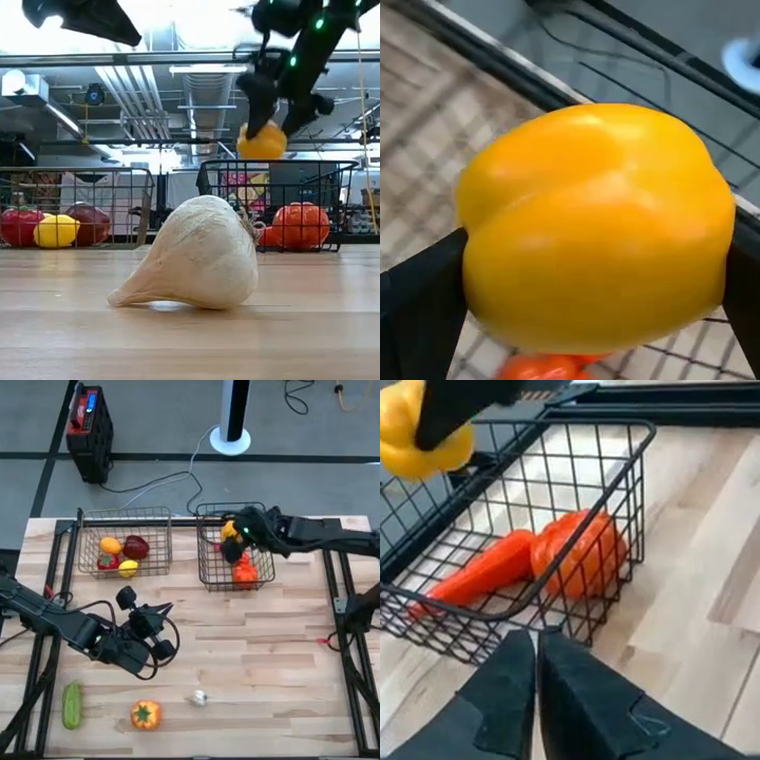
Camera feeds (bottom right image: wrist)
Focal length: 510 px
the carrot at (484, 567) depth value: 46.6 cm
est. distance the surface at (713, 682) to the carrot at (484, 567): 21.6 cm
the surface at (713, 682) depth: 36.8 cm
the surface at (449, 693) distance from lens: 40.6 cm
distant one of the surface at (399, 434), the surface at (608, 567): The surface at (608, 567)
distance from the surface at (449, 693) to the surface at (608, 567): 16.5 cm
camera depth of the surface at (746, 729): 33.8 cm
